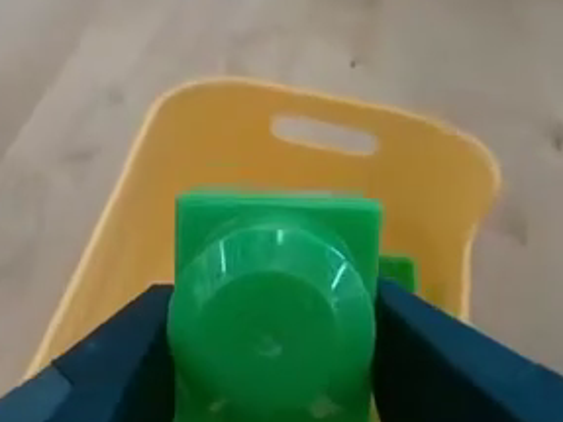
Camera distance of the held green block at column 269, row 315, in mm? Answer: 83
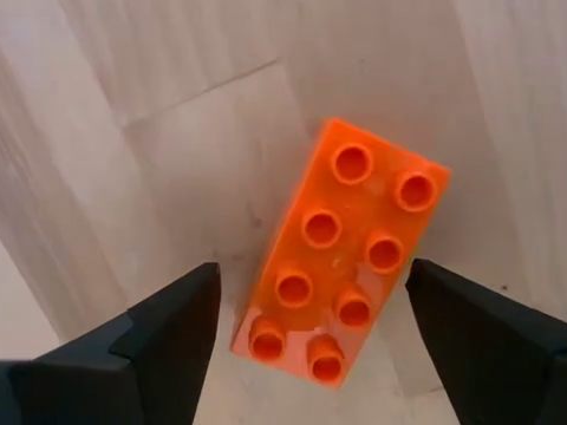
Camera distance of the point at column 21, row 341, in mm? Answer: 116
